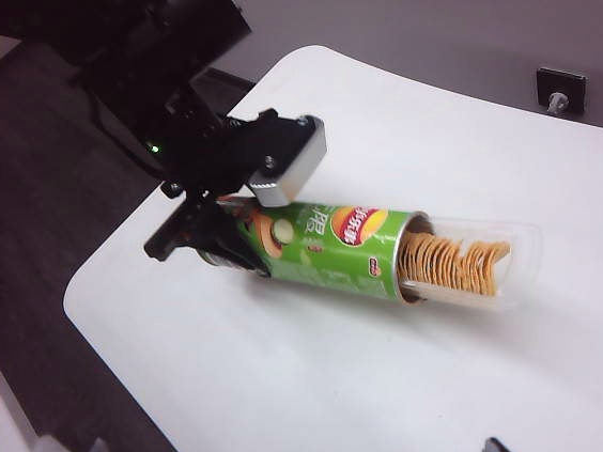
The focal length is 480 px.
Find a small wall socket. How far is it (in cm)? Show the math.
Pixel: (558, 90)
Edge pixels: (537, 90), (584, 98)
Apparent span = sqrt((584 - 537)^2 + (98 - 90)^2) = 48 px
Actual span ≈ 8.7 cm
Distance from the camera = focal length * actual span / apparent span = 480 * 8.7 / 48 = 87.0 cm
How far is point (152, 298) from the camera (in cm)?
51.8
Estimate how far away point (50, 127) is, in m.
2.29
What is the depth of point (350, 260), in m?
0.34
